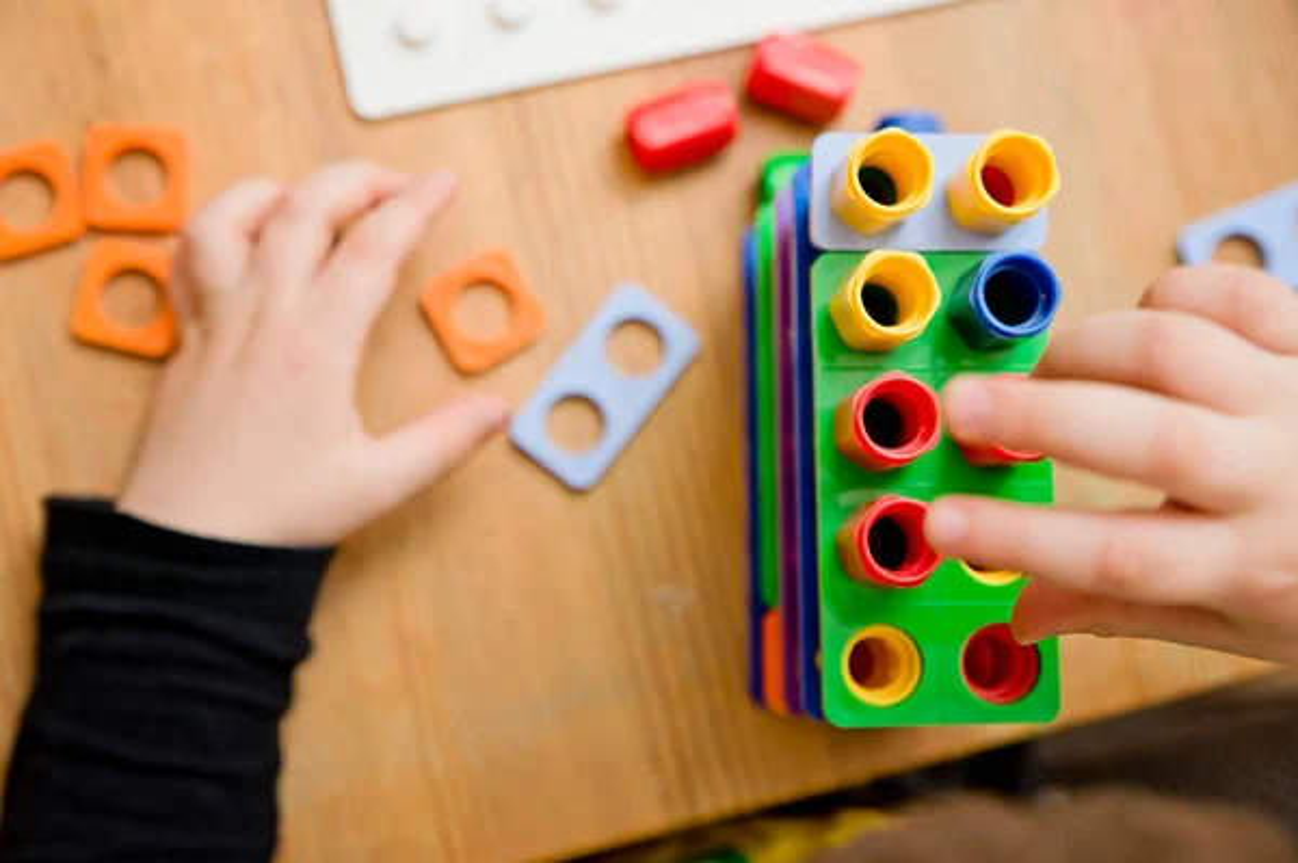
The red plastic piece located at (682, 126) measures 0.014 meters across.
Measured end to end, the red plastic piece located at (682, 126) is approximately 0.021 meters.
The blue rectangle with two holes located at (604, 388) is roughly 0.020 meters across.
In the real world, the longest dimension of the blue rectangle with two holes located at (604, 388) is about 0.039 meters.
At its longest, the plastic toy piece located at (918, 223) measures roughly 0.040 meters.
